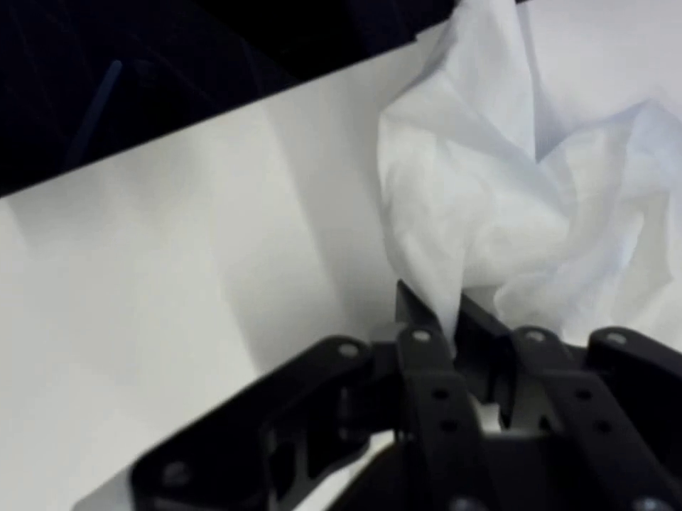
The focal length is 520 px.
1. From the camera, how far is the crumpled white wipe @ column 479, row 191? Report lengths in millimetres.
Somewhere near 154 millimetres.
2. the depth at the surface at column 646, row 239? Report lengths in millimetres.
167 millimetres or so.
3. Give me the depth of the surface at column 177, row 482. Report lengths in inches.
About 3.2 inches.
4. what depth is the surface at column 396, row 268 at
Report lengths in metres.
Maybe 0.161 metres.
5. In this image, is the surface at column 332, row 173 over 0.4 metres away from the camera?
No
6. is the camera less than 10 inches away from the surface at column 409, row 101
Yes
